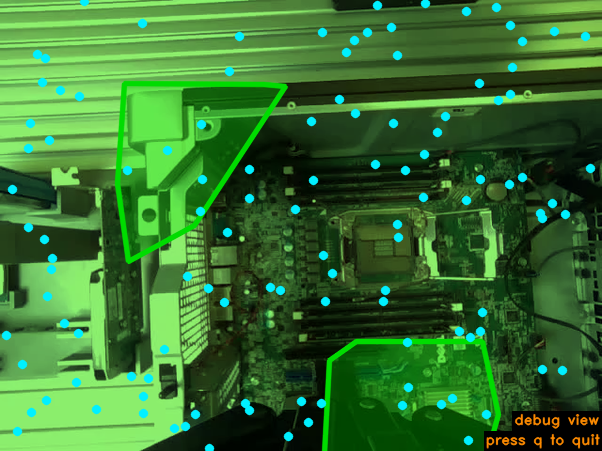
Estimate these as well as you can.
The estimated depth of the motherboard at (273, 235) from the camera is 36.0 cm.
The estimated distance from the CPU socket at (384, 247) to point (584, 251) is 19.7 cm.
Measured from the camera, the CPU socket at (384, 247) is 35.8 cm away.
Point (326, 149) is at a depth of 34.6 cm.
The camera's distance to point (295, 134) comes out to 27.2 cm.
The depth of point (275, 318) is 35.6 cm.
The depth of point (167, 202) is 22.7 cm.
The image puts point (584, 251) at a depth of 36.0 cm.
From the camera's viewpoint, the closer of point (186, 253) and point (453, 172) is point (186, 253).
